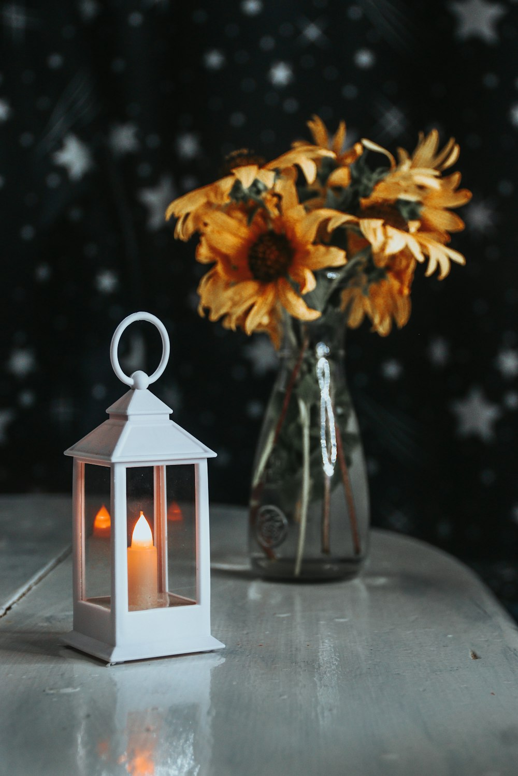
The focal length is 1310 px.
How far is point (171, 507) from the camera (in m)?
0.747
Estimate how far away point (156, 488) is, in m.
0.740
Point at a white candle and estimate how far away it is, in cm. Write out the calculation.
Location: (142, 568)
Edge pixels: (141, 512), (142, 608)
Size in pixels = √((142 - 141)² + (608 - 512)²) = 96 px
True size ≈ 5.4 cm
Depth = focal length × true size / size in pixels = 1310 × 5.4 / 96 = 73.7 cm
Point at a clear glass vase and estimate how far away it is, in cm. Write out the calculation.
Location: (310, 465)
Edge pixels: (305, 579), (317, 321)
Size in pixels = √((317 - 305)² + (579 - 321)²) = 258 px
True size ≈ 17.9 cm
Depth = focal length × true size / size in pixels = 1310 × 17.9 / 258 = 90.9 cm
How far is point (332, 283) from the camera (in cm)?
89.9
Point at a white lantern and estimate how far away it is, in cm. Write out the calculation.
Location: (139, 527)
Edge pixels: (139, 313), (142, 657)
Size in pixels = √((142 - 139)² + (657 - 313)²) = 344 px
True size ≈ 19.4 cm
Depth = focal length × true size / size in pixels = 1310 × 19.4 / 344 = 73.9 cm
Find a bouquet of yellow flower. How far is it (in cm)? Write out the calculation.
Location: (306, 296)
Edge pixels: (290, 572), (340, 125)
Size in pixels = √((340 - 290)² + (572 - 125)²) = 450 px
True size ≈ 30.7 cm
Depth = focal length × true size / size in pixels = 1310 × 30.7 / 450 = 89.4 cm
